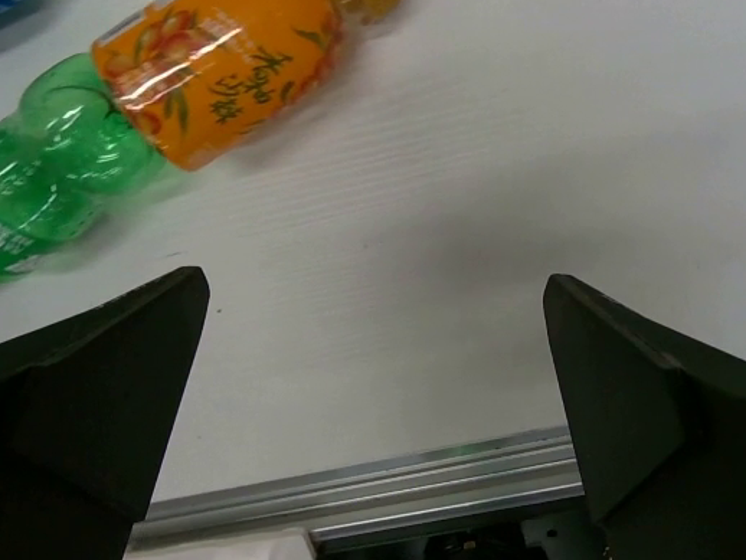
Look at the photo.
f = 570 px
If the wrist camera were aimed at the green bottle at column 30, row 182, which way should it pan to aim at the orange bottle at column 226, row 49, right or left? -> right
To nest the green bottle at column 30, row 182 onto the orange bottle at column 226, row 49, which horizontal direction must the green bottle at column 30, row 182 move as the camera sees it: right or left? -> right
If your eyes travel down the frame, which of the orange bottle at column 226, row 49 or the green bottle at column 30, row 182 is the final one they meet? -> the green bottle
